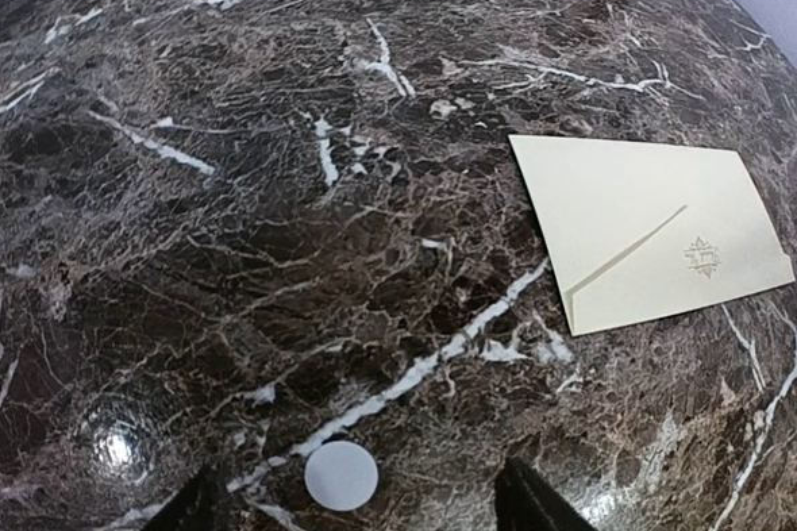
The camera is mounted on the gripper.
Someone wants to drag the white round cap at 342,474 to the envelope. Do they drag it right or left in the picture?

right

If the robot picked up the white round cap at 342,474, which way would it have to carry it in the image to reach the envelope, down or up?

up

